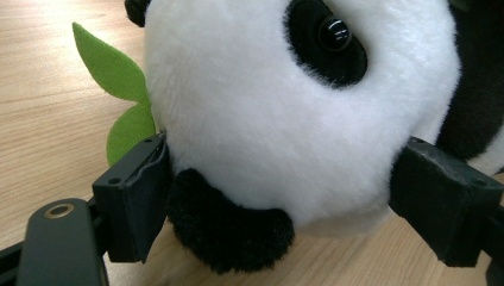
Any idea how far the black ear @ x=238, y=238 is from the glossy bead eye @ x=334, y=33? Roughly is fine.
3 inches.
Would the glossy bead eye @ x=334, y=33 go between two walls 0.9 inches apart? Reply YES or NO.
YES.
